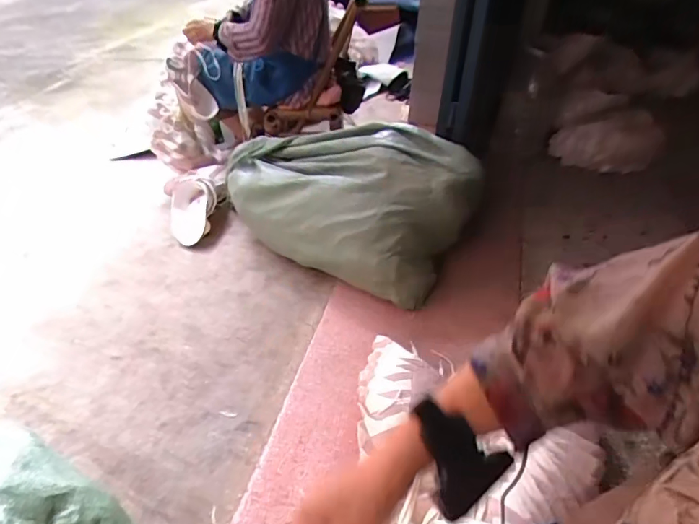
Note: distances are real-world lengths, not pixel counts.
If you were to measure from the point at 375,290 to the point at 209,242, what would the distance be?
2.048 ft

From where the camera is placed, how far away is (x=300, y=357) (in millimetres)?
1164

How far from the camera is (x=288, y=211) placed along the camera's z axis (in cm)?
125.9

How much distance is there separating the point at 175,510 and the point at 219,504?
0.085 meters

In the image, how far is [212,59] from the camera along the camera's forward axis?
1605 mm

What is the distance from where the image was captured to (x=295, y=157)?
54.34 inches

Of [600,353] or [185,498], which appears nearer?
[600,353]

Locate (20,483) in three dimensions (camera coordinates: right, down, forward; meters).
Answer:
(-0.478, 0.322, 0.674)

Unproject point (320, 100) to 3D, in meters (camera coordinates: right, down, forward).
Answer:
(-0.106, -0.582, 1.675)

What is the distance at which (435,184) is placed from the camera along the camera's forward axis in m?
1.192

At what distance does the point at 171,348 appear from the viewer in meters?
1.206

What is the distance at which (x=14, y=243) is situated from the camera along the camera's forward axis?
1.591 m

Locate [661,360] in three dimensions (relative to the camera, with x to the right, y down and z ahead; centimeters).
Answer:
(19.2, 6.1, 28.6)

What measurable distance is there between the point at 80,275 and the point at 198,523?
34.50 inches

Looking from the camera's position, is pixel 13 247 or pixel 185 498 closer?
pixel 185 498

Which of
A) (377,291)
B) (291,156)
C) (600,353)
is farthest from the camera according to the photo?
(291,156)

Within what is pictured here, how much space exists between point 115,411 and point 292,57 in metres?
1.228

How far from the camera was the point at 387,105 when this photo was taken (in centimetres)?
253.5

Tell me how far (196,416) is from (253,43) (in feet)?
3.748

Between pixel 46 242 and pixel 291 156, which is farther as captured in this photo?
pixel 46 242

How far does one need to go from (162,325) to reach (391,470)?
1.079 metres

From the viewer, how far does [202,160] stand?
5.575ft

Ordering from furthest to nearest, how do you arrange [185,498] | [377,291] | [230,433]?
[377,291], [230,433], [185,498]
